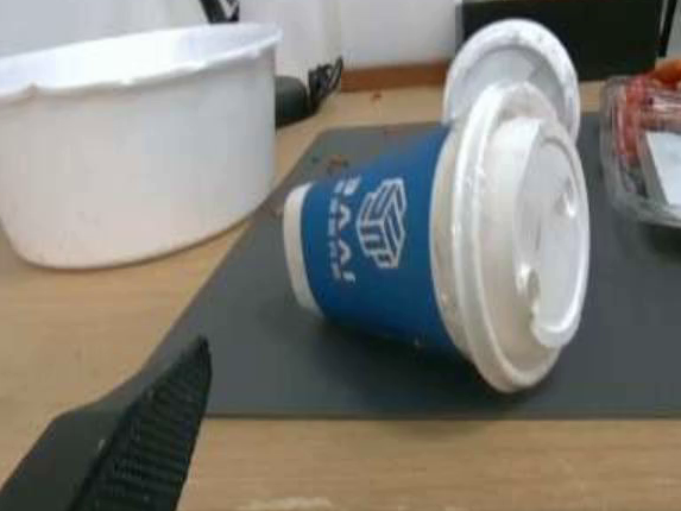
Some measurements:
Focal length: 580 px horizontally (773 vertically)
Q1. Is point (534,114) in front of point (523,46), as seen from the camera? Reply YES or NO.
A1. YES

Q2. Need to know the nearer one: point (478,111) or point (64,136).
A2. point (478,111)

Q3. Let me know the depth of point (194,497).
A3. approximately 0.215 m

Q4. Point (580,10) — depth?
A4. approximately 0.652 m

